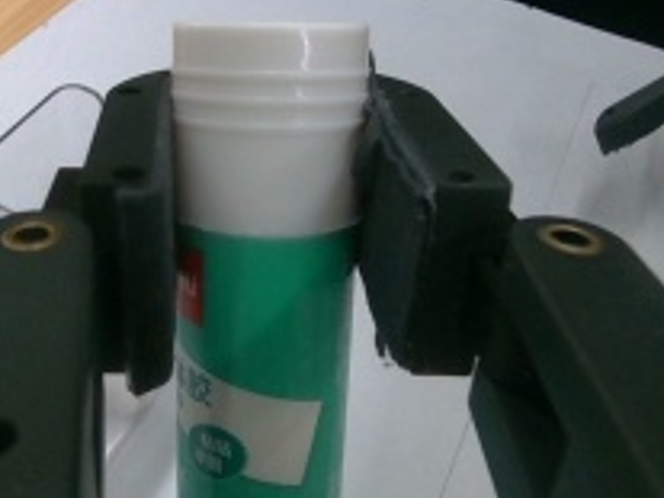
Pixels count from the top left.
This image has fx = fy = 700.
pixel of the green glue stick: [264, 361]
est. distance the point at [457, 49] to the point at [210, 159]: 37.3 centimetres.
